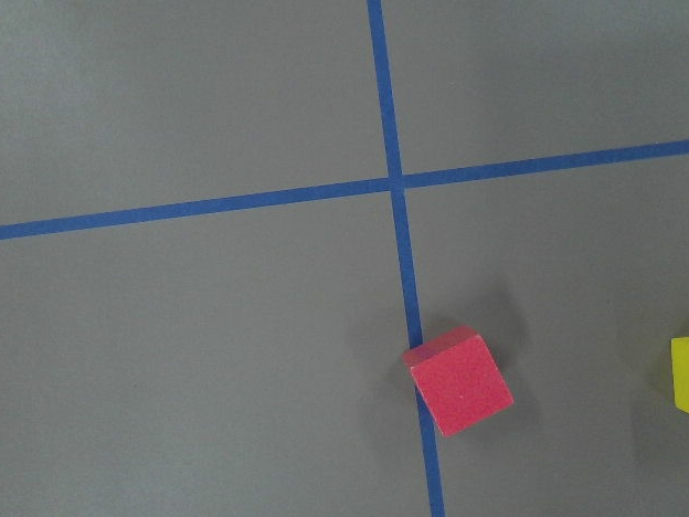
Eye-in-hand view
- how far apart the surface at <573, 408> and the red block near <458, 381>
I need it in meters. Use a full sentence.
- The actual distance between the surface at <573, 408> and the red block near <458, 381> is close to 0.109 metres.
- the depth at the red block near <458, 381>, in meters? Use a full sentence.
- In camera coordinates, the red block near <458, 381> has a depth of 0.333 metres.
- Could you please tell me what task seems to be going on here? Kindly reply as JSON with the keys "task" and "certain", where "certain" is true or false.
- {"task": "possibly picking up or moving blocks on a taped surface", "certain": false}
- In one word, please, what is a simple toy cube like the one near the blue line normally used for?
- Building
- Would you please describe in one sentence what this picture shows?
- A red block sits on a grey surface marked with crossing blue lines, with part of a yellow object visible at the right edge.
